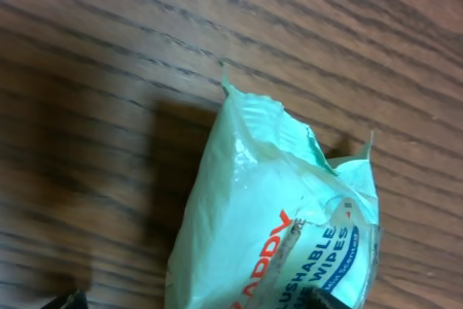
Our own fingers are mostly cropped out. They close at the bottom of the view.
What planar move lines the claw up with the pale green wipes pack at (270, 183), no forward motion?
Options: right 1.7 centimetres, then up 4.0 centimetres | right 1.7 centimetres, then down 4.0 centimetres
right 1.7 centimetres, then up 4.0 centimetres
